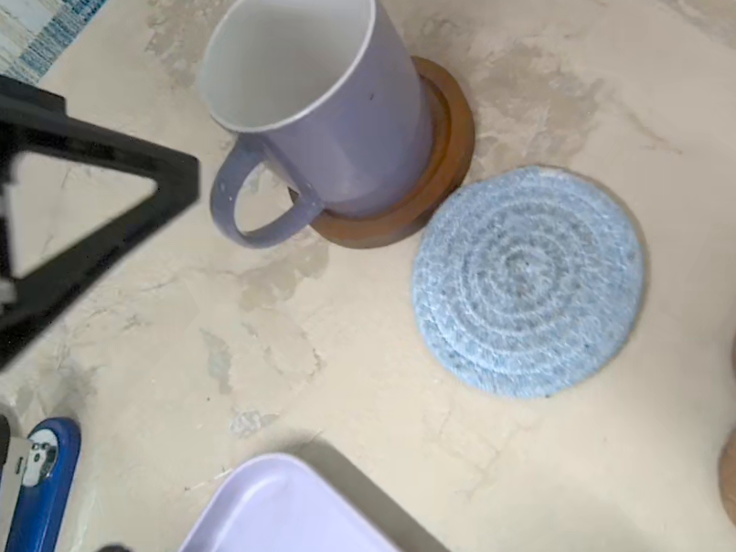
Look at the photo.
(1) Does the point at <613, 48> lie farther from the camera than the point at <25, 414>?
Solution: no
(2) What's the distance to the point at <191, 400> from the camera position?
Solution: 0.345 m
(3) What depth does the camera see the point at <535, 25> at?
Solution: 0.328 m
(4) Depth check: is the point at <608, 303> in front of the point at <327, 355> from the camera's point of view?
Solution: yes
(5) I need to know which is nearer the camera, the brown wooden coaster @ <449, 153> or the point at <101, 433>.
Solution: the brown wooden coaster @ <449, 153>
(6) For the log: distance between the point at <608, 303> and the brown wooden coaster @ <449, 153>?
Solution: 0.109 m
